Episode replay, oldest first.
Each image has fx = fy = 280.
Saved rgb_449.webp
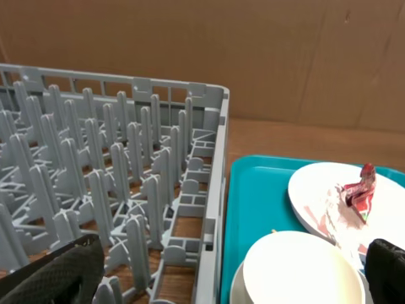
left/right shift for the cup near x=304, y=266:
5 cm to the right
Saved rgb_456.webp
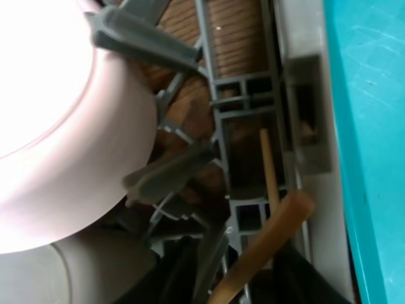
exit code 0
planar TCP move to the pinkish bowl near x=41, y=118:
6 cm to the left / 4 cm up
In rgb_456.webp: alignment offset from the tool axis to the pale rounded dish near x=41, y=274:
8 cm to the left / 2 cm down
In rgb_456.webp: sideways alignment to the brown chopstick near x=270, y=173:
2 cm to the right
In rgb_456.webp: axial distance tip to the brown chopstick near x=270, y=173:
7 cm
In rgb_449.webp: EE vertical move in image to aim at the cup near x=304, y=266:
Down
